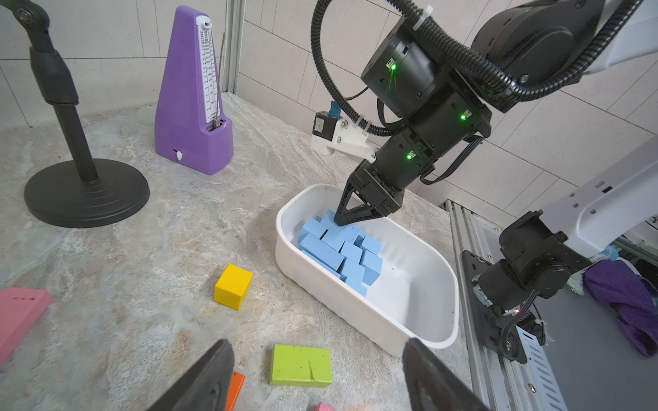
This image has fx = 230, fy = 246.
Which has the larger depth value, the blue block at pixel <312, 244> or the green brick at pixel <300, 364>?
The blue block.
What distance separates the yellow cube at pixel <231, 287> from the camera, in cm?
23.5 centimetres.
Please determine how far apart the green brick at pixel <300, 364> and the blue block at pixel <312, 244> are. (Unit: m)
0.130 metres.
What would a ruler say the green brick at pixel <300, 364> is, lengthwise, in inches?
2.3 inches.
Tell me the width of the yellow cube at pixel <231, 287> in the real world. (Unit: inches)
1.3 inches.
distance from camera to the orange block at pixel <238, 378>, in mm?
199 millimetres.
